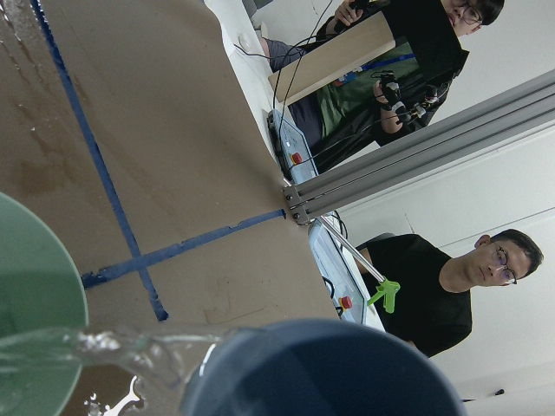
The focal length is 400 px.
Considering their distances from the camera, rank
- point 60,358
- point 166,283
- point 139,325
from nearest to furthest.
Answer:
1. point 60,358
2. point 139,325
3. point 166,283

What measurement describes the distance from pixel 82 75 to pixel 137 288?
0.614ft

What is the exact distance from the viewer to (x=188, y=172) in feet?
1.41

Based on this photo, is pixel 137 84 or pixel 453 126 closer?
pixel 137 84

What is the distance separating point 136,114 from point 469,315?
1.52 metres

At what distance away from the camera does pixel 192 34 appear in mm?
600

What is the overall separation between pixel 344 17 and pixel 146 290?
4.459 ft

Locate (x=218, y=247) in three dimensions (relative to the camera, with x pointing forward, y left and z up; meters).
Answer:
(0.426, 0.064, -0.043)

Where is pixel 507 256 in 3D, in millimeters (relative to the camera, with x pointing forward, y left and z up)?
(1434, -821, -180)

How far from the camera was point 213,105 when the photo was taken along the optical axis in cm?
56.5

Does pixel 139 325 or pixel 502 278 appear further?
pixel 502 278

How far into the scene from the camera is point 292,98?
4.384 feet

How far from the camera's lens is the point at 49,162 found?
0.28 meters

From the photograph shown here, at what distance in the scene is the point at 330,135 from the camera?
1614 millimetres

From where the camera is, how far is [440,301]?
1516mm

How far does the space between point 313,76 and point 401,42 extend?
27.8 cm

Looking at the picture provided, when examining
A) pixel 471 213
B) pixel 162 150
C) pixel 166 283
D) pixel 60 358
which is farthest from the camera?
pixel 471 213

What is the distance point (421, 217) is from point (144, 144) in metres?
2.36

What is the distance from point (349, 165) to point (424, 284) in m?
1.07

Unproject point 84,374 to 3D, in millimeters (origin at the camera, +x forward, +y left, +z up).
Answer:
(236, 114, -99)

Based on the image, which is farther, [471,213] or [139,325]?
[471,213]

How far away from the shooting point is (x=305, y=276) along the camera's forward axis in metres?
0.62

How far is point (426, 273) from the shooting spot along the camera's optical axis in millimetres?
1544
